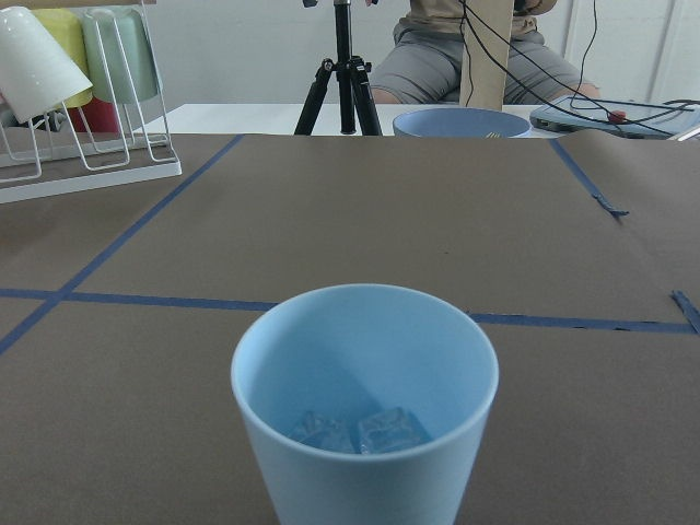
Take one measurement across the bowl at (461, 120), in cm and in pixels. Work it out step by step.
Actual size ≈ 19.8 cm
Edge pixels: (393, 121), (528, 121)
Size in pixels = 528 - 393 = 135 px
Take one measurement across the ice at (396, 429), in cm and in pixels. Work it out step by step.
Actual size ≈ 2.2 cm
Edge pixels: (360, 440), (418, 423)
Size in pixels = sqrt((418 - 360)^2 + (440 - 423)^2) = 60 px
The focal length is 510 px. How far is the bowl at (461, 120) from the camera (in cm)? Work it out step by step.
Depth = focal length * actual size / size in pixels = 510 * 19.8 / 135 = 74.8 cm
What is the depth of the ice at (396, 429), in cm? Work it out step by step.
Depth = focal length * actual size / size in pixels = 510 * 2.2 / 60 = 18.7 cm
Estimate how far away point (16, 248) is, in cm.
40.3
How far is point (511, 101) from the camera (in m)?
1.39
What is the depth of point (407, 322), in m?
0.18
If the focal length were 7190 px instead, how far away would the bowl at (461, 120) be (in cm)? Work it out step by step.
Depth = focal length * actual size / size in pixels = 7190 * 19.8 / 135 = 1054.5 cm
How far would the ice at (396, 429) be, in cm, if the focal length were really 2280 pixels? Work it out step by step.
Depth = focal length * actual size / size in pixels = 2280 * 2.2 / 60 = 83.6 cm
